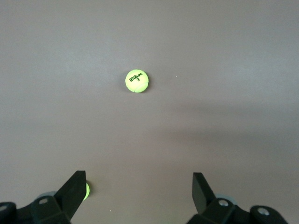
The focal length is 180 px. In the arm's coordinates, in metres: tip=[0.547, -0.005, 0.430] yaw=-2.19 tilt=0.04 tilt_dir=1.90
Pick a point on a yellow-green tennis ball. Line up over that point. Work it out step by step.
Yellow-green tennis ball: pixel (137, 81)
Where the gripper would land: (151, 116)
Error right in the image ≈ -0.037 m
Error up in the image ≈ 0.112 m
Image right, in the arm's axes = (cos(yaw), sin(yaw)) = (cos(-2.19), sin(-2.19)) = (-0.580, -0.814)
Image up, in the arm's axes = (-sin(yaw), cos(yaw)) = (0.814, -0.580)
Move = error right · image right + error up · image up = -0.037 · (-0.580, -0.814) + 0.112 · (0.814, -0.580) = (0.113, -0.035) m
Target = tip + move = (0.547, -0.005) + (0.113, -0.035) = (0.660, -0.040) m
Length of the move = √(0.113² + (-0.035)²) = 0.118 m
Lined up already (within 0.02 m)? 0.118 ≥ 0.02, so no
